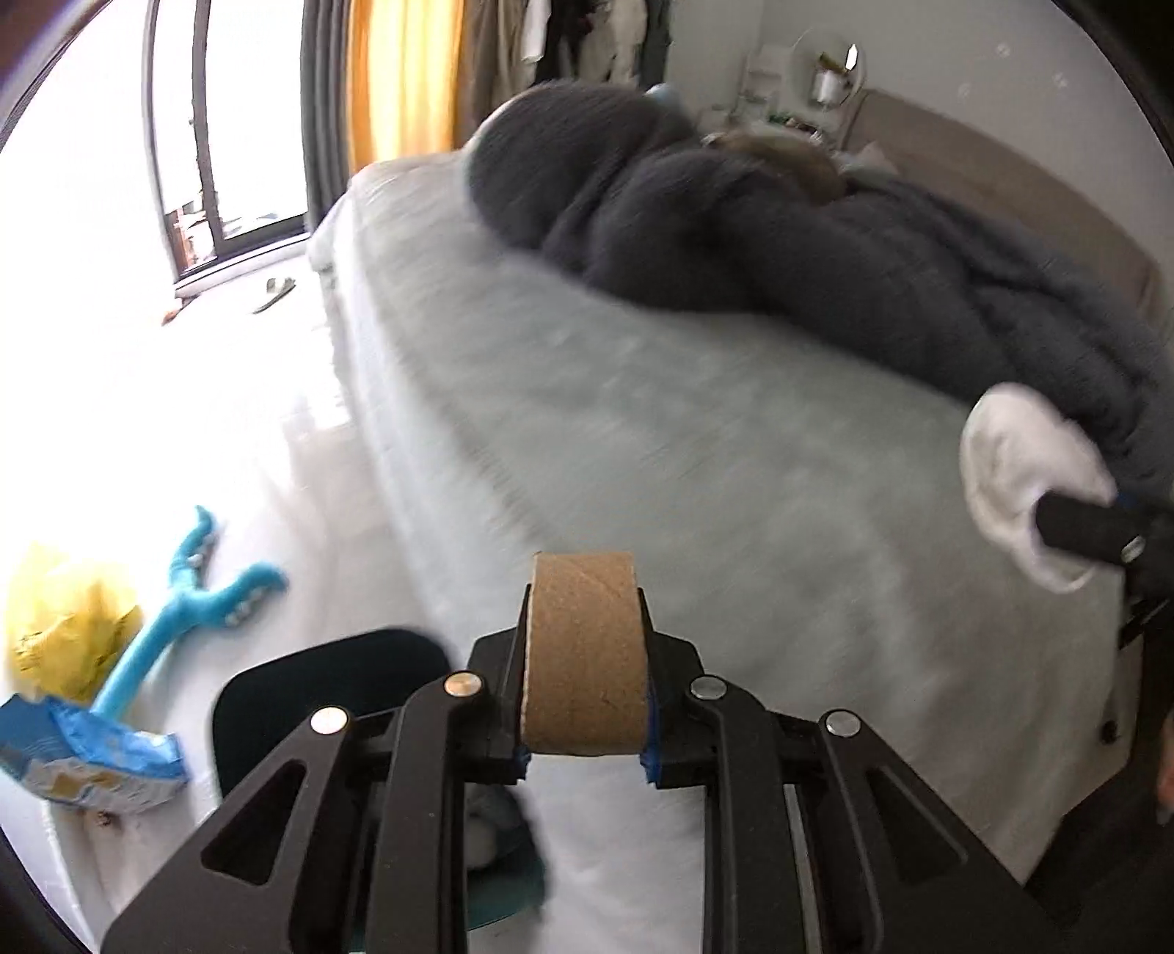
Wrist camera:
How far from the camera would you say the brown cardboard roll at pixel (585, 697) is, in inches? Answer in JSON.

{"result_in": 3}

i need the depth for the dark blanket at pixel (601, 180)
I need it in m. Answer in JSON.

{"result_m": 0.28}

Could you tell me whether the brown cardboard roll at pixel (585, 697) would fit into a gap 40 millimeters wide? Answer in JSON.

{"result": true}

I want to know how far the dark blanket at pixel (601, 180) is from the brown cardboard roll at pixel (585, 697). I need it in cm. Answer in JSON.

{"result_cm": 33}

